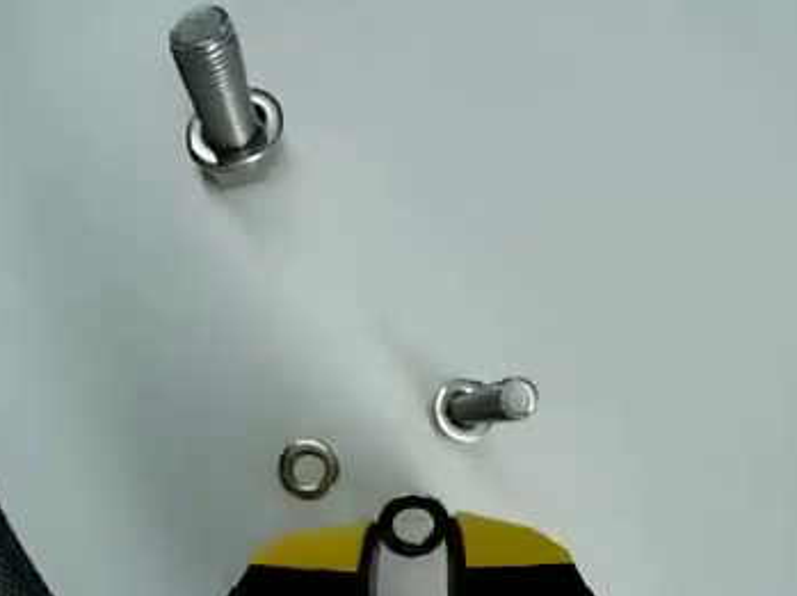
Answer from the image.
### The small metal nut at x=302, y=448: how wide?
2 cm

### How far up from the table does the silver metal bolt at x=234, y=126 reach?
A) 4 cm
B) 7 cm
B

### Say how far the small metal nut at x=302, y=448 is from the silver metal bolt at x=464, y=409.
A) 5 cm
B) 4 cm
A

